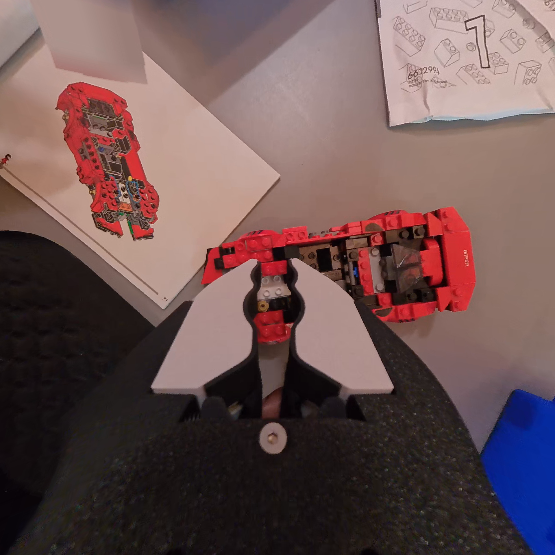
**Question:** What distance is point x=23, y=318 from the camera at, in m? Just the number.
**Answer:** 0.144

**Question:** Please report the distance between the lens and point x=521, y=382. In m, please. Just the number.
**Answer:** 0.180

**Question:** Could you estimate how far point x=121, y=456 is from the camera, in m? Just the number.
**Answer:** 0.050

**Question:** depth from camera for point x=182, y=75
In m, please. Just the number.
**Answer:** 0.162

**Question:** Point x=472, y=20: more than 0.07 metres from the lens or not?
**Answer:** Yep

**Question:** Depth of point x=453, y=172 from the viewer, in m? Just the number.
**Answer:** 0.173

